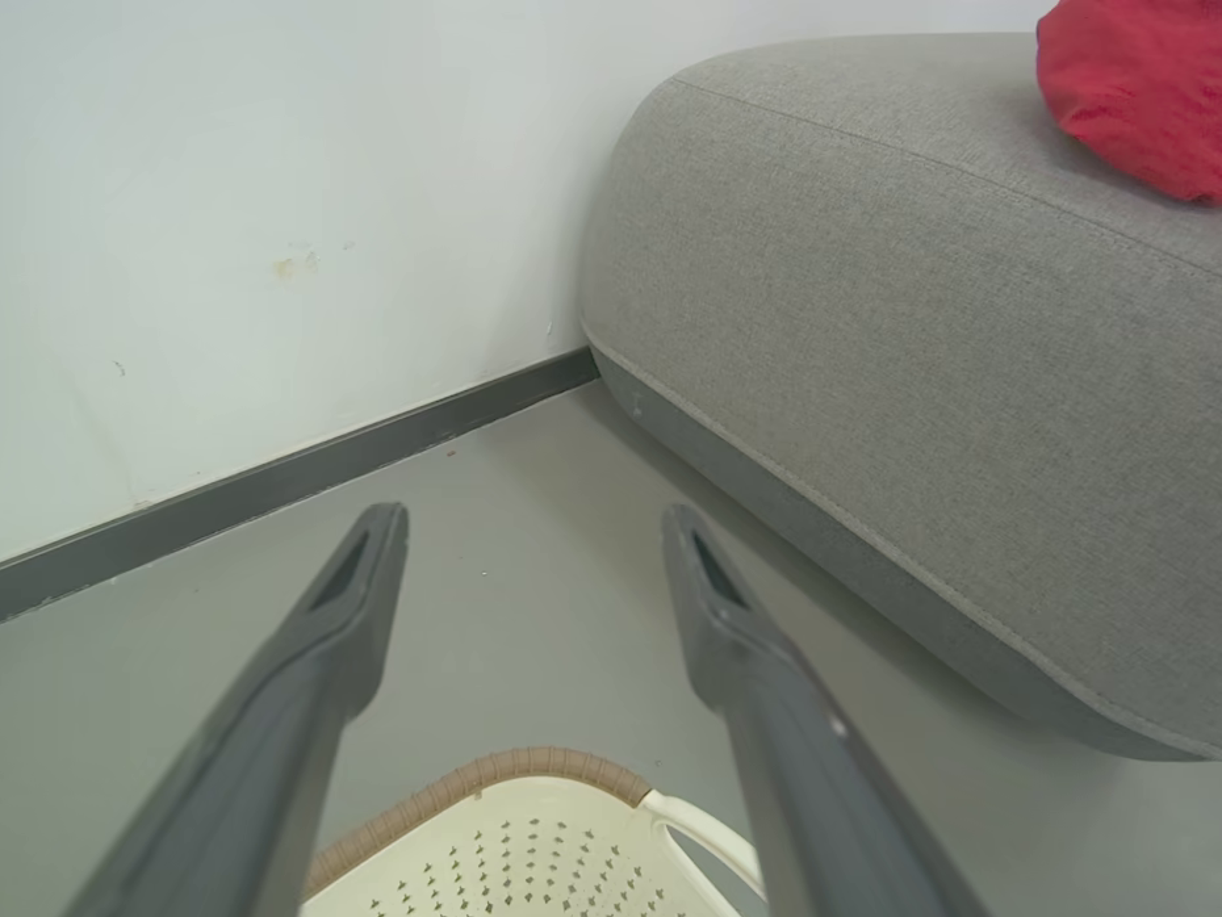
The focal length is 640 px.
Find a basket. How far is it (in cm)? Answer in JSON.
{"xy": [527, 855], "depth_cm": 30.7}
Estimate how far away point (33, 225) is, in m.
0.348
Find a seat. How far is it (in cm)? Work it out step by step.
Pixel: (932, 330)
Endpoints: (892, 619), (1114, 173)
Apparent size = sqrt((1114 - 892)^2 + (619 - 173)^2) = 498 px
Actual size: about 28.7 cm
Depth = focal length * actual size / apparent size = 640 * 28.7 / 498 = 36.9 cm
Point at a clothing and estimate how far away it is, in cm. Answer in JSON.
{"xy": [1196, 105], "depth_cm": 27.0}
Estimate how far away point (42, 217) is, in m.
0.349
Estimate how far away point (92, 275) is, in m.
0.383
